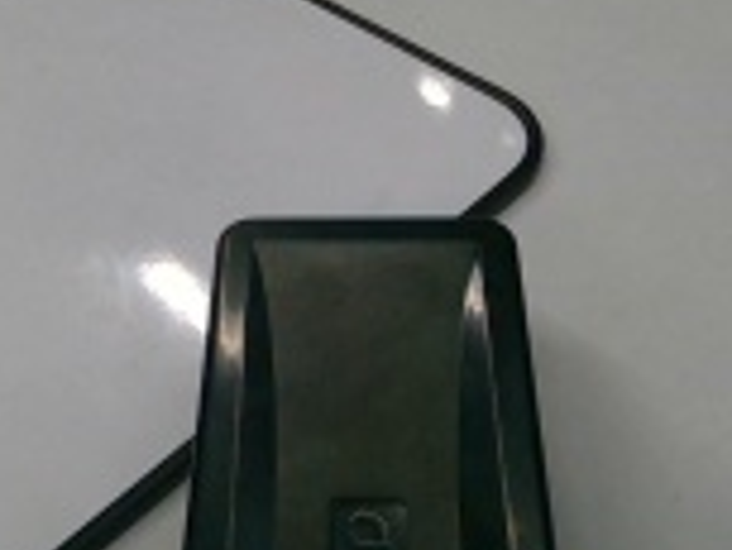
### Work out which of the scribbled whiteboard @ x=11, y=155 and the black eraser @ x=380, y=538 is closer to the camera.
The black eraser.

